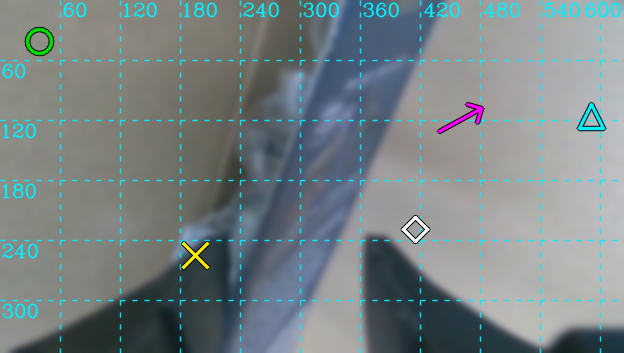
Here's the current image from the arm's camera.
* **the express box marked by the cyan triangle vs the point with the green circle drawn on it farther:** The express box marked by the cyan triangle
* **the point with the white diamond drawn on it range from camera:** 9.2 inches
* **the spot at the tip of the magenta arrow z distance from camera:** 8.3 inches
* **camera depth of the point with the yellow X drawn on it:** 4.9 inches
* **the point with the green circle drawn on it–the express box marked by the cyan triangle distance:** 6.7 inches
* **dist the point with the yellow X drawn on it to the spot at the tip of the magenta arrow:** 5.0 inches
